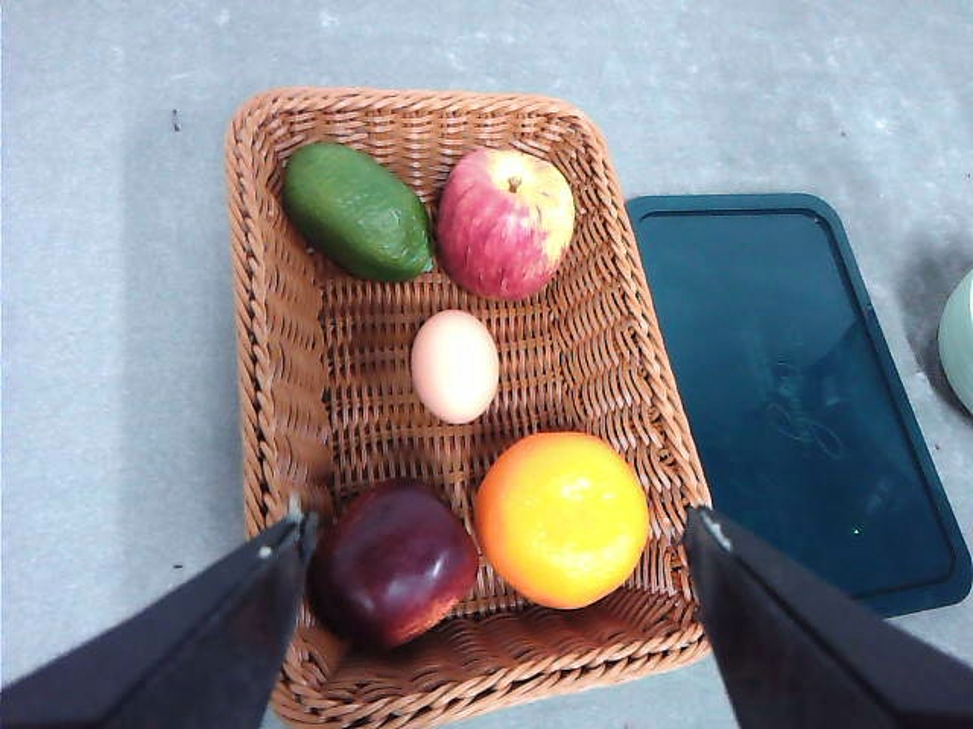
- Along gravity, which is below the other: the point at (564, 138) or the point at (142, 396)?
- It's the point at (142, 396).
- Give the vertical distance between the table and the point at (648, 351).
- Its height is 2.4 in.
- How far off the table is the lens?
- It's 13.7 in up.
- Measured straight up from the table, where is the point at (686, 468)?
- It's 2.5 in up.
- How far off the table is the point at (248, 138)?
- Its height is 2.5 in.
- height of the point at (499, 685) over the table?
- Its height is 2.6 in.
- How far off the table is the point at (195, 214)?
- Its height is 0.0 in.
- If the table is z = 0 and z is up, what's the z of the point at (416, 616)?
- It's 2.4 in up.
